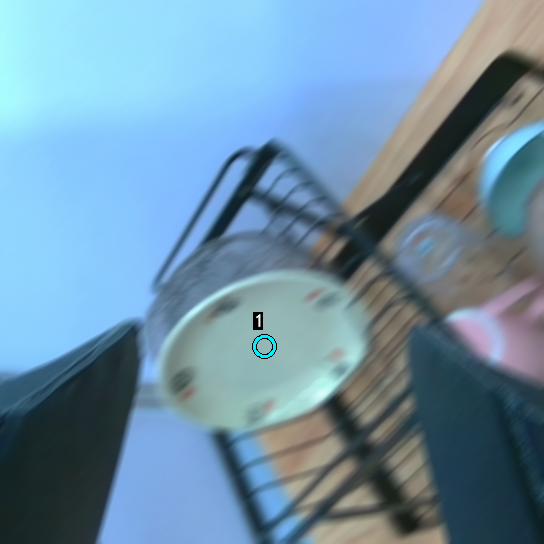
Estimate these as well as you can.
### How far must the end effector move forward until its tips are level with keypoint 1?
11.0 cm

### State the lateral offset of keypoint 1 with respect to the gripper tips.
0.9 cm to the left

